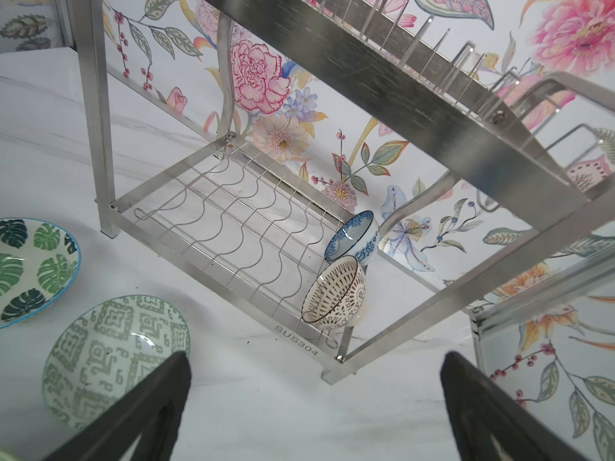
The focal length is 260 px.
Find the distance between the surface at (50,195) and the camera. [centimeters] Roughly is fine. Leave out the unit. 38
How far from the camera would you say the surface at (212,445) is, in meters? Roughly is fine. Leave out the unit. 0.30
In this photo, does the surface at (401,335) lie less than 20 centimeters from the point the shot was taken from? Nope
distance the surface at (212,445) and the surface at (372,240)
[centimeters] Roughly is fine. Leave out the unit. 33
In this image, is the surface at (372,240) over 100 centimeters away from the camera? Nope
